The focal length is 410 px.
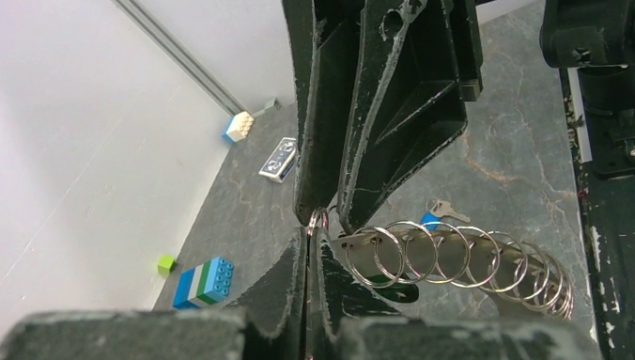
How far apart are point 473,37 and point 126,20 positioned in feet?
2.910

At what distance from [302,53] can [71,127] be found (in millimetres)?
725

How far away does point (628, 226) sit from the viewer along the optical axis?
356mm

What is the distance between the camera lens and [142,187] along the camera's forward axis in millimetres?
824

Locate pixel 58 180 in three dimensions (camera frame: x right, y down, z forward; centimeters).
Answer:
(-45.7, 0.0, 70.8)

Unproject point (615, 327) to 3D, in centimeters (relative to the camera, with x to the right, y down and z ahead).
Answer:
(23.6, 11.7, 31.8)

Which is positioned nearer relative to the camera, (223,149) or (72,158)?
(72,158)

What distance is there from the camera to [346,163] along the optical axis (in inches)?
6.08

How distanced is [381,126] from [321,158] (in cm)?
2.8

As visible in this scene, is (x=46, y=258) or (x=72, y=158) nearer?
(x=46, y=258)

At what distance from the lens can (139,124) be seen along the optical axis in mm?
847

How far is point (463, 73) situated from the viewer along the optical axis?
18.5 centimetres

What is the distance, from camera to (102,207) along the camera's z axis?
2.482ft

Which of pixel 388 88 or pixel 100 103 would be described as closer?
pixel 388 88

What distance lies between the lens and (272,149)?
33.52 inches

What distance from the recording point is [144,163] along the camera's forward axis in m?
0.837

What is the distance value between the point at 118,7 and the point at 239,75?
0.939 feet
